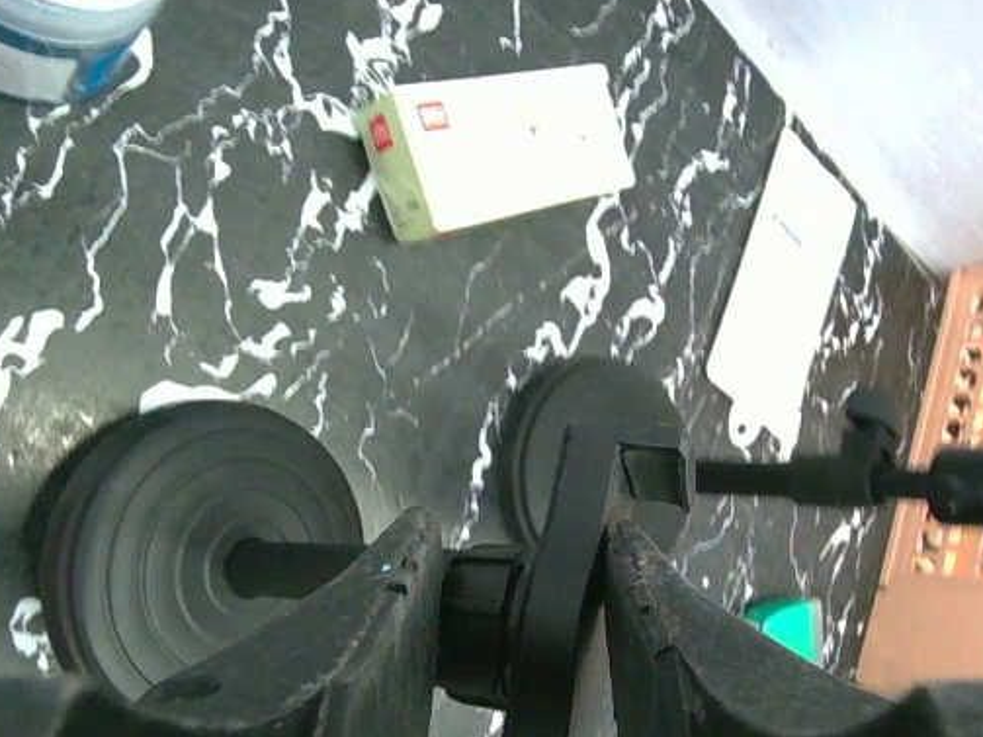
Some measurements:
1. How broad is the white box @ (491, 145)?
55 millimeters
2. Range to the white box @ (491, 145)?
337 millimeters
